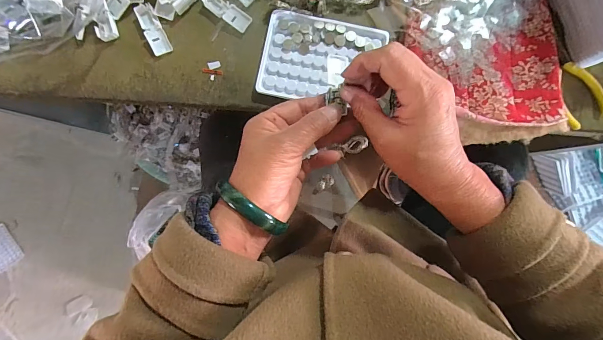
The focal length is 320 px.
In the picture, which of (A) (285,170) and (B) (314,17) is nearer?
(A) (285,170)

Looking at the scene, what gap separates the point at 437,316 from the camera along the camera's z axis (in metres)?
0.19

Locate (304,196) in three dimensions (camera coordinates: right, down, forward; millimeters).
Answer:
(11, 83, 1032)

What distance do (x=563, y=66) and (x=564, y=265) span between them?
23.6cm

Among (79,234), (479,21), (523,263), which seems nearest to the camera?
(523,263)

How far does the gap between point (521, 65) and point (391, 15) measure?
5.89 inches

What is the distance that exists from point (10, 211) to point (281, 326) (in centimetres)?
126.1

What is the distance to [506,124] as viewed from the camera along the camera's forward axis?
0.32 meters

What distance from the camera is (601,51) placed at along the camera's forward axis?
0.999 feet

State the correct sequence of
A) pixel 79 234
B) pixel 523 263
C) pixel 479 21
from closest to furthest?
pixel 523 263 → pixel 479 21 → pixel 79 234

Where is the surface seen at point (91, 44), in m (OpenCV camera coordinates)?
(-0.223, -0.134, 0.345)

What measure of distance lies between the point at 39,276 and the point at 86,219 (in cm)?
20.5

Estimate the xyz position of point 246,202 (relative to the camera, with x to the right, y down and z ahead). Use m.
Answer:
(-0.042, 0.024, 0.247)

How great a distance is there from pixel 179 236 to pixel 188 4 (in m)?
0.25

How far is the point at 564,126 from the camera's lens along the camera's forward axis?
1.060 feet

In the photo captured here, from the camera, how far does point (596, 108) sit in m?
0.34

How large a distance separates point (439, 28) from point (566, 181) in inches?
22.83

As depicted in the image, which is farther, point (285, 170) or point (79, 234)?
point (79, 234)

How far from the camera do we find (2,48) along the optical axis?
33.9cm

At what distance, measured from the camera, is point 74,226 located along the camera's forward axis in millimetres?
1057

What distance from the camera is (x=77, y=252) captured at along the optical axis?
107.0cm

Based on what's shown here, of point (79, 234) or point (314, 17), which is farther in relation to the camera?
point (79, 234)

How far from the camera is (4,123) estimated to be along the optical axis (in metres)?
1.05
